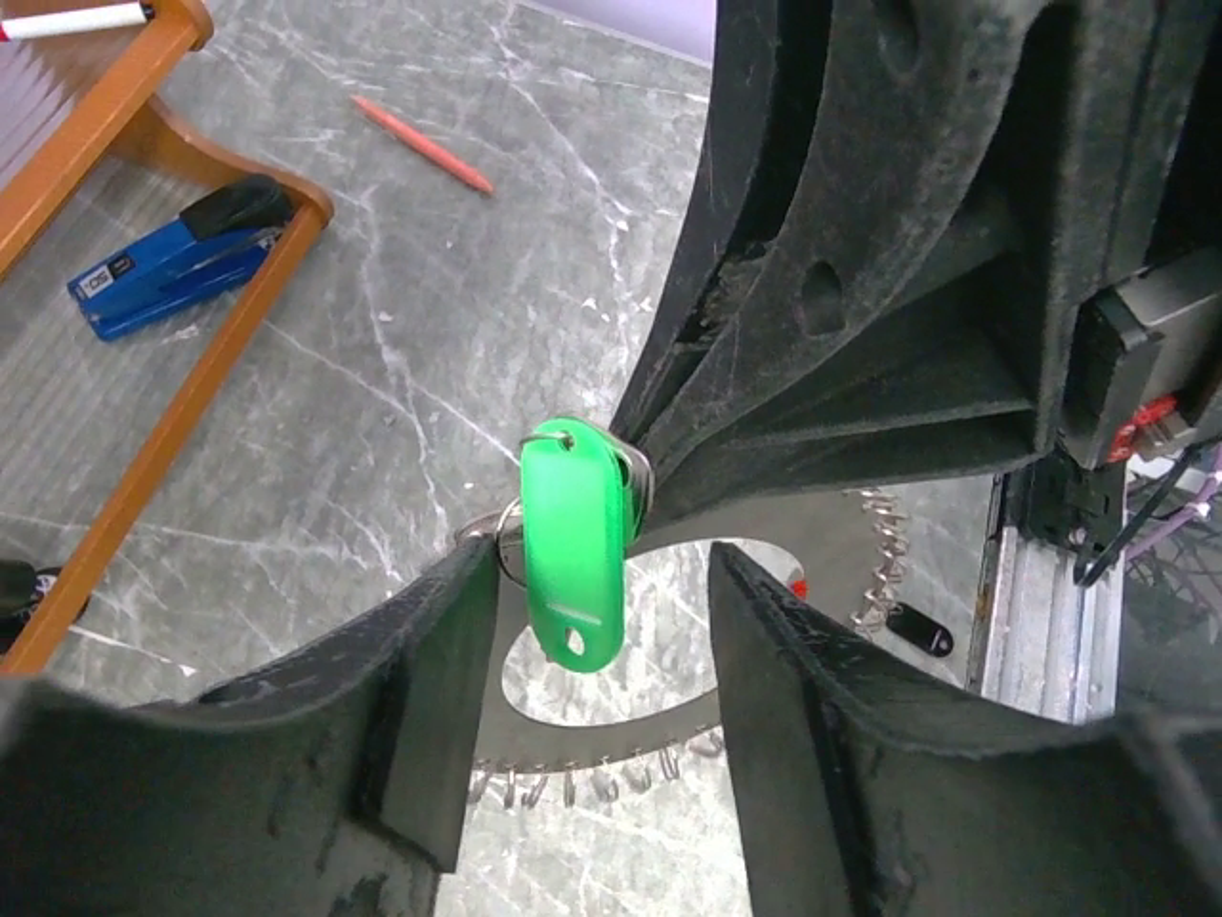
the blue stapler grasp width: 54mm
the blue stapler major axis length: 149mm
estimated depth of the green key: 137mm
